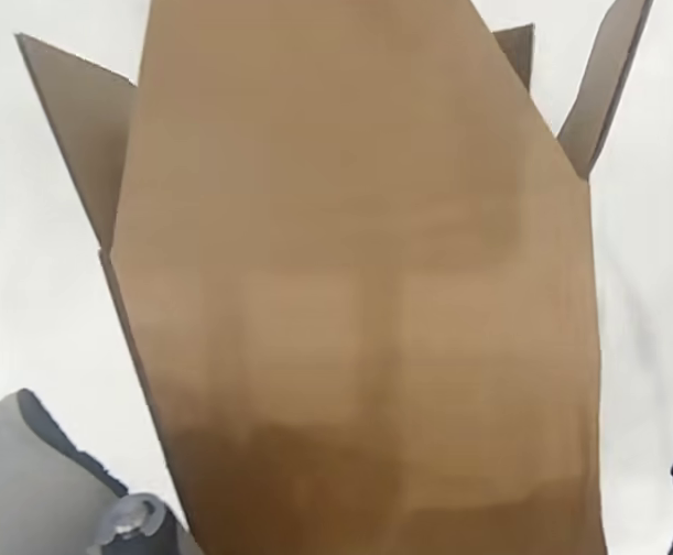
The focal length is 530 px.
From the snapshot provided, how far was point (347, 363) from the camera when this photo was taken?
0.086m

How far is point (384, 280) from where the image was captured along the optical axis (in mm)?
84

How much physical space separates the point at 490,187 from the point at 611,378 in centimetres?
13.0

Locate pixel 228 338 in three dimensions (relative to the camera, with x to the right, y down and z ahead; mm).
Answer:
(-17, 10, 89)

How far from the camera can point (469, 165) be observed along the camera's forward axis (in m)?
0.080

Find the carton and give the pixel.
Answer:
(361, 267)

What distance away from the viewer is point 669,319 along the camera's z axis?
17.0cm

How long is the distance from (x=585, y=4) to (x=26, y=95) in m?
0.167

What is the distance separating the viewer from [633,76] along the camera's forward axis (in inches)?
6.45

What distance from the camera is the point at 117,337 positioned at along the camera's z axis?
0.180 meters

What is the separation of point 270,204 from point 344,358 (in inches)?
1.02

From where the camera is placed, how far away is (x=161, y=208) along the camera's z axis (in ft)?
0.293

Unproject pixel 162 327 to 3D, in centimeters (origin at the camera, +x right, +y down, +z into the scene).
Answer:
(-2.8, 0.8, 9.2)

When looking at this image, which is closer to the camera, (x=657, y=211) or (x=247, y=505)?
(x=247, y=505)

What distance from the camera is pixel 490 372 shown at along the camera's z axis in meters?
0.082

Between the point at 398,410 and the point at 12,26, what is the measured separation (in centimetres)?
16.0

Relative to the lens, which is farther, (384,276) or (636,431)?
(636,431)
